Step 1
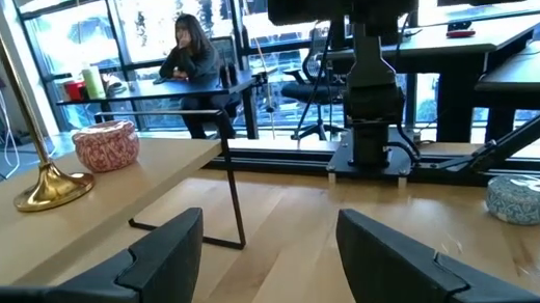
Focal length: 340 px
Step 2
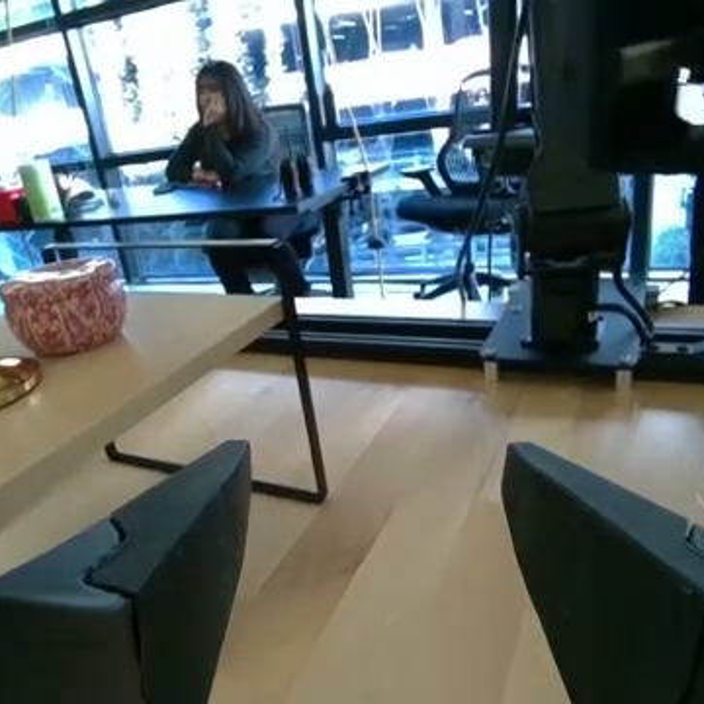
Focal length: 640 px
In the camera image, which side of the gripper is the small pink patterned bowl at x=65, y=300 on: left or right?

left

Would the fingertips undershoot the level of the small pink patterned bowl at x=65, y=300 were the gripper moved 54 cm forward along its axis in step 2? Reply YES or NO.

NO

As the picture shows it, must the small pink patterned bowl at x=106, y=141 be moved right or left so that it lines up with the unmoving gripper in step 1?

right

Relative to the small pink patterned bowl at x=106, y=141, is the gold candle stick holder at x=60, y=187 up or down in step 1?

down

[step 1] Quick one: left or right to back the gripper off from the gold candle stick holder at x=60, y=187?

right

